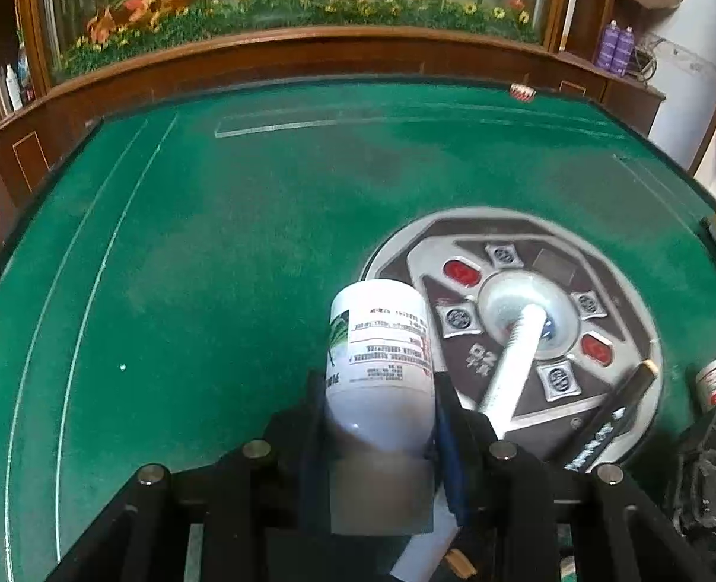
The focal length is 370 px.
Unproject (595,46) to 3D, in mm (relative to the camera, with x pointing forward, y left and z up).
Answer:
(962, -916, 959)

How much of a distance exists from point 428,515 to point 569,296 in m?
0.163

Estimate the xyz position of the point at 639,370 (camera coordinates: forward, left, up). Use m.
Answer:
(0.146, -0.145, -0.043)

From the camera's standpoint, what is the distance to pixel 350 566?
106mm

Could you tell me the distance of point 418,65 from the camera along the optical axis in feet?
3.255

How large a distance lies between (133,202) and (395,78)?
1.245ft

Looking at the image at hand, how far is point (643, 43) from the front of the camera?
93.9 cm

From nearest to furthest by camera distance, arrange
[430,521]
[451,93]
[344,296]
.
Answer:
[430,521], [344,296], [451,93]

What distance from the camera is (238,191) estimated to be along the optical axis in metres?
0.257

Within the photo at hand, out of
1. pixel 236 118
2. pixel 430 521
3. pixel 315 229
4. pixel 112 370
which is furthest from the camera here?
pixel 236 118

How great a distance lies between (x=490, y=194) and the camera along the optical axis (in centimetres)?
26.4

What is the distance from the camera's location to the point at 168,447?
5.27 inches

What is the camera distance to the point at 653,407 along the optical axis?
0.143 metres

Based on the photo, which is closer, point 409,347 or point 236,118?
point 409,347

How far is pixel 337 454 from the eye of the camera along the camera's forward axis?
9.3cm

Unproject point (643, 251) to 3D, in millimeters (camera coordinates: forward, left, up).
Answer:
(230, -231, 31)

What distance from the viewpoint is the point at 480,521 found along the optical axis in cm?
6.3

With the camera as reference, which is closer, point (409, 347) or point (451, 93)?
point (409, 347)

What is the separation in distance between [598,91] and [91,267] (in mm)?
1525

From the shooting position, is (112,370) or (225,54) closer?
(112,370)

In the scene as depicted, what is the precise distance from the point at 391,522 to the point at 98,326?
0.185 meters

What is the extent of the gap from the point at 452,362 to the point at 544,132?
1.135 ft

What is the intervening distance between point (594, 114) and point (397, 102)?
1.148 ft
